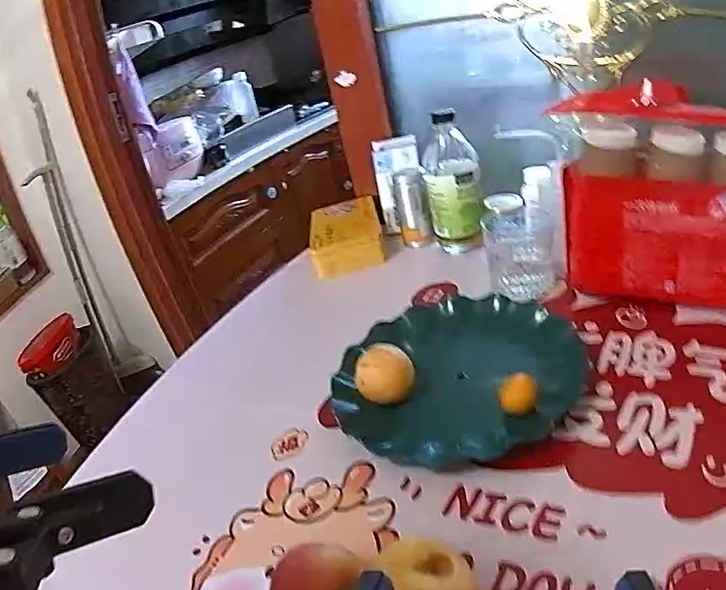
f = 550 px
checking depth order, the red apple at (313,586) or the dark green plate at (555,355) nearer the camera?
The red apple.
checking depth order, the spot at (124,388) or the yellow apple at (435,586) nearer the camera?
The yellow apple at (435,586).
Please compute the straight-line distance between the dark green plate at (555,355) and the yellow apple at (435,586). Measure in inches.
~10.8 in
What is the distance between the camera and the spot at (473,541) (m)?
It's 0.352 m away.
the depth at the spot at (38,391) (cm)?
133.2 cm from the camera.
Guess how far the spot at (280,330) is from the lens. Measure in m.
That's 0.698 m.
